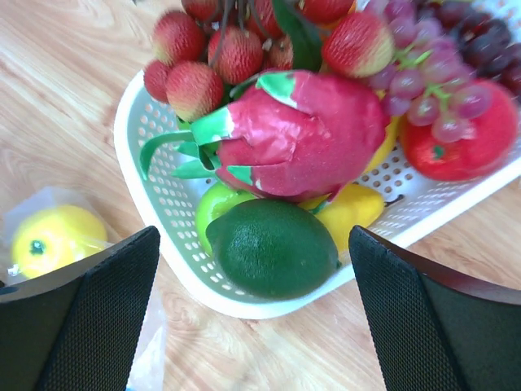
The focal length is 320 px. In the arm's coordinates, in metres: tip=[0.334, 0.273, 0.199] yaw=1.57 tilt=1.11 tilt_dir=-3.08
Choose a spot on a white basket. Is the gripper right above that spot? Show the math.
White basket: at (165, 199)
Where the gripper would land: (264, 244)
Offset right in the image ≈ -0.095 m
Offset up in the image ≈ 0.046 m
Image right, in the arm's axes = (cos(yaw), sin(yaw)) = (cos(1.57), sin(1.57)) = (0.001, 1.000)
Image up, in the arm's axes = (-sin(yaw), cos(yaw)) = (-1.000, 0.001)
Move = offset right × image right + offset up × image up = -0.095 × (0.001, 1.000) + 0.046 × (-1.000, 0.001) = (-0.046, -0.095) m
Goal = tip + move = (0.334, 0.273) + (-0.046, -0.095) = (0.288, 0.178) m
Distance to move = √((-0.046)² + (-0.095)²) = 0.106 m
Lined up (within 0.02 m)? 0.106 ≥ 0.02, so no
